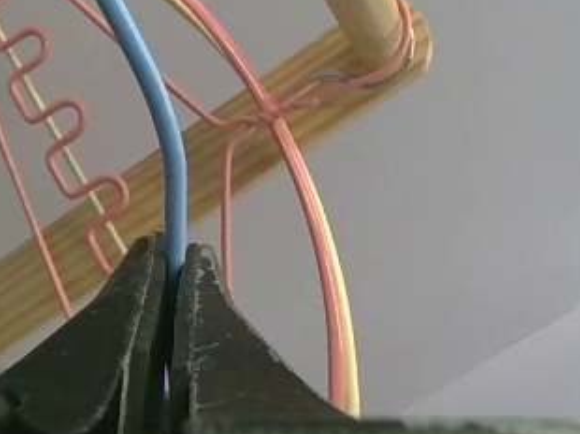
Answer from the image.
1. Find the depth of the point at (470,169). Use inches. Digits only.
29.6
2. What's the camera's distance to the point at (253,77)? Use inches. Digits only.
14.5
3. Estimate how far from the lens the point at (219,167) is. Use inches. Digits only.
15.5
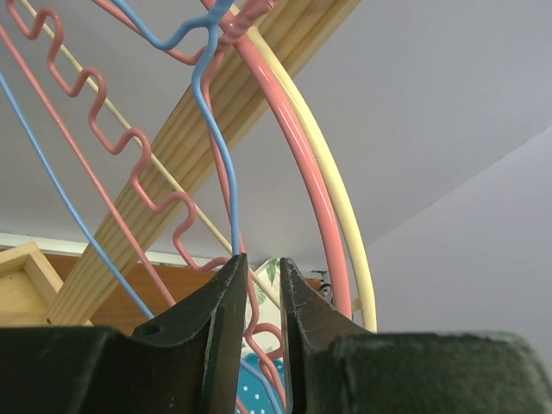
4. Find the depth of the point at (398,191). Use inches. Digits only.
28.5
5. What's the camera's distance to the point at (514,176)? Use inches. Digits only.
27.5
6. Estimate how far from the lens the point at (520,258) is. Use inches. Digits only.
26.1
